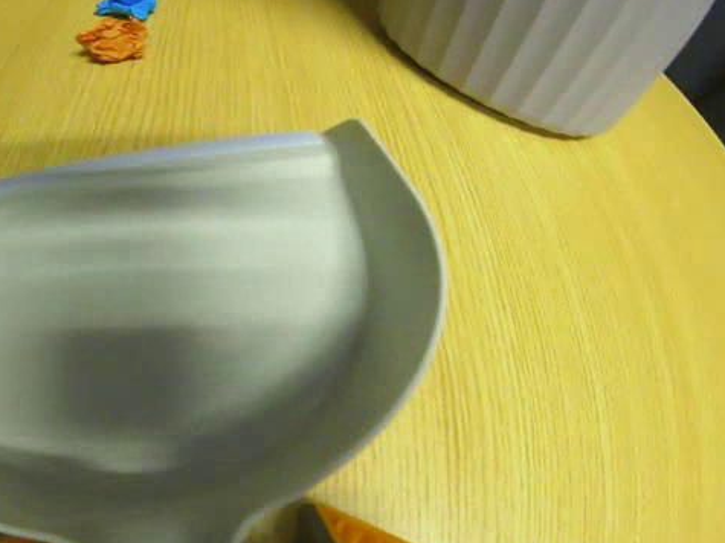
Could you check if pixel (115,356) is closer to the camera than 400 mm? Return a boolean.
true
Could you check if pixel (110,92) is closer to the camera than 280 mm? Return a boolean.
true
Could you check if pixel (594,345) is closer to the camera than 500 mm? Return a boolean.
true
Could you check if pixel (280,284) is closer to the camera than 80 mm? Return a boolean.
false
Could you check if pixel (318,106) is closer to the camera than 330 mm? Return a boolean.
true
